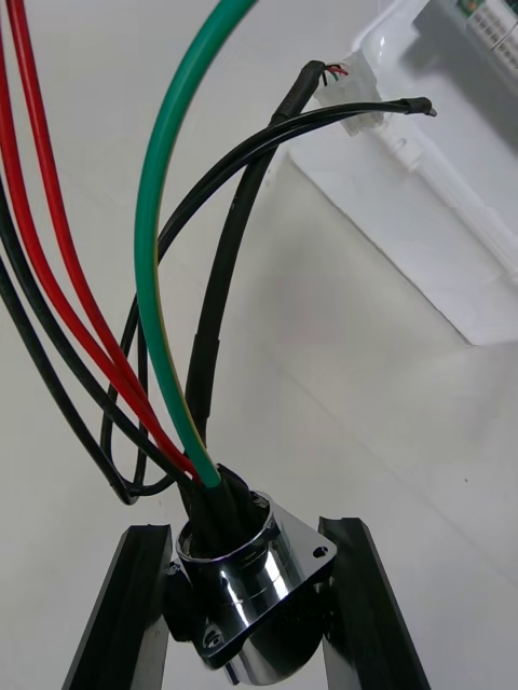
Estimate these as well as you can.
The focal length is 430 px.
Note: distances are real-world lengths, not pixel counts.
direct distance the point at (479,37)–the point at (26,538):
34.2 cm.
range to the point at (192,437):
8.7 cm.
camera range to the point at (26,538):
21.7 cm.
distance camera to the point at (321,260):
31.5 cm.
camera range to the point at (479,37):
20.7 cm.
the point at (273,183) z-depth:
31.4 cm.
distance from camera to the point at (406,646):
6.5 cm.
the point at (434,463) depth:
31.6 cm.
